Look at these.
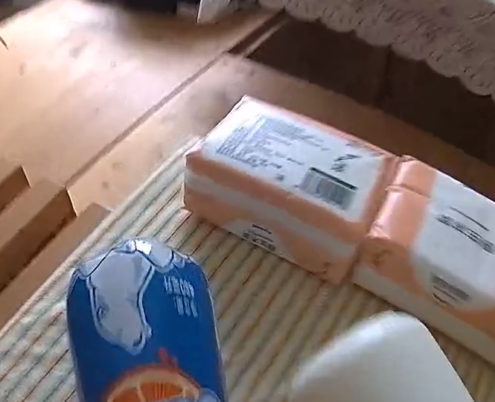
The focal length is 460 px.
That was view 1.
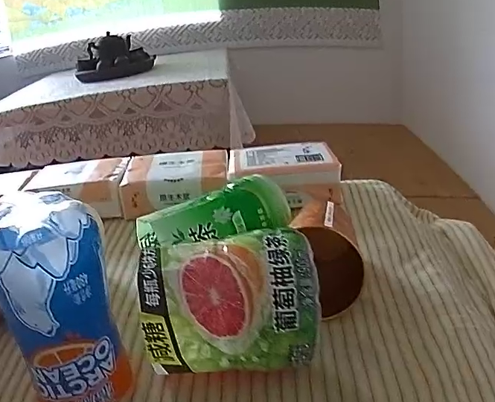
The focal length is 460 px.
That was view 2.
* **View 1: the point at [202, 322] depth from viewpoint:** 18 centimetres
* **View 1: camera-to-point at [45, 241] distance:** 32 centimetres
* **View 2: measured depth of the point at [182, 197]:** 47 centimetres
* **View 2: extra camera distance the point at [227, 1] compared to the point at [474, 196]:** 39 centimetres
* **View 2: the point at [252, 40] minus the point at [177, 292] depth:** 149 centimetres
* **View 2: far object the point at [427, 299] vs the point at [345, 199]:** The point at [345, 199]
